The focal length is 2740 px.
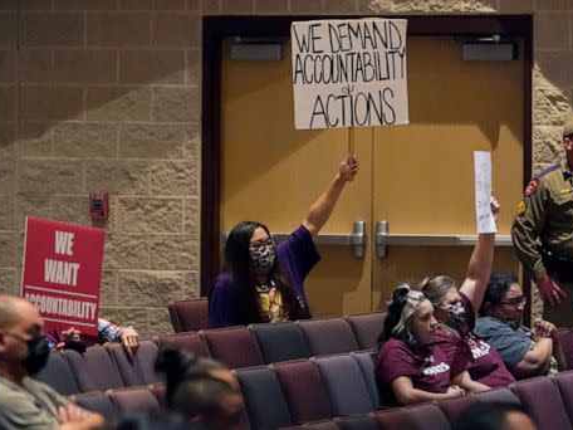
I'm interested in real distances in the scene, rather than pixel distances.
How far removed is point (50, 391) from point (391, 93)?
6941 millimetres

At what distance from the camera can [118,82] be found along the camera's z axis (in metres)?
17.8

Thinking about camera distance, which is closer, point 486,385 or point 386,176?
point 486,385

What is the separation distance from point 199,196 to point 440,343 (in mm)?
4982

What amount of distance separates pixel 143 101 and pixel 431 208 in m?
2.01

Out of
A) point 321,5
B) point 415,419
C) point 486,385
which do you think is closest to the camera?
point 415,419

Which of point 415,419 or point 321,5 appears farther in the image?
point 321,5

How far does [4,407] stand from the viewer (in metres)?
8.59

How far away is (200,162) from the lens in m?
17.8

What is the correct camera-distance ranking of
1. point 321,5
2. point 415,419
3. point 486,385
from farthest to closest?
1. point 321,5
2. point 486,385
3. point 415,419

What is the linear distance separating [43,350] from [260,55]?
9.17m

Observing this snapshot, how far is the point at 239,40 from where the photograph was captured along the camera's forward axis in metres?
18.0

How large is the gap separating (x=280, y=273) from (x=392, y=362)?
218 cm

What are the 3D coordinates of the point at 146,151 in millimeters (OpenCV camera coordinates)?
(-907, -411, 17785)

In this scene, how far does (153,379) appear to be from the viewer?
12830 millimetres

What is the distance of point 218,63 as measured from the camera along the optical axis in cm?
1802

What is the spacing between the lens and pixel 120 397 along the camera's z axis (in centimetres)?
1038

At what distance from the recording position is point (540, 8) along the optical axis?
17554 mm

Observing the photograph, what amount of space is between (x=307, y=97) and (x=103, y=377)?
3.83 metres

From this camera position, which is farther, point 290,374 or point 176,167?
point 176,167

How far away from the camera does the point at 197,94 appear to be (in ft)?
58.4

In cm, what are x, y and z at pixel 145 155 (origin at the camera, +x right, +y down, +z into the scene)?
(-92, -39, 1778)

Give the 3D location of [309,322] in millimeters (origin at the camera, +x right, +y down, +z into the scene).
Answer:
(120, 556, 14204)
